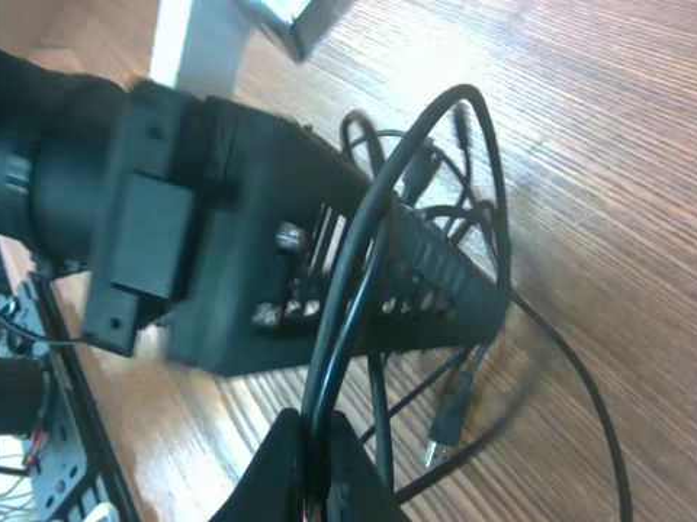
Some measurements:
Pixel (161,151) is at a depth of 9.5 cm.
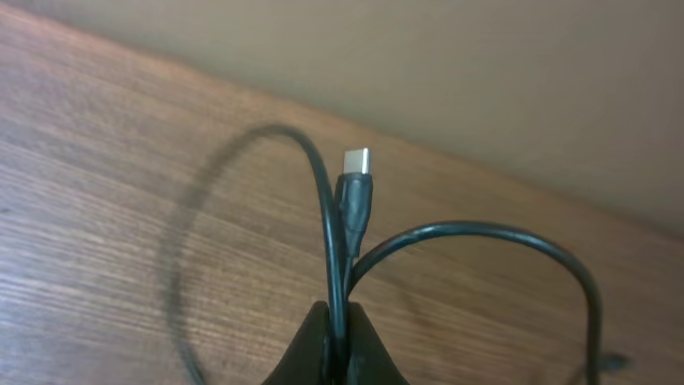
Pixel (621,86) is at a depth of 23.7 cm.
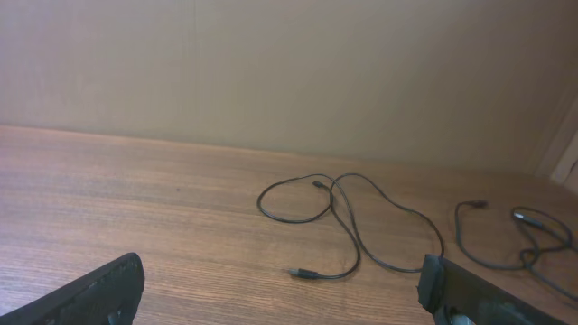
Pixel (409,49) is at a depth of 54.2 cm.
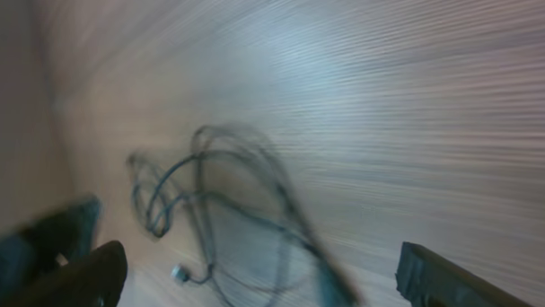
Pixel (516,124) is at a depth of 13.2 cm.
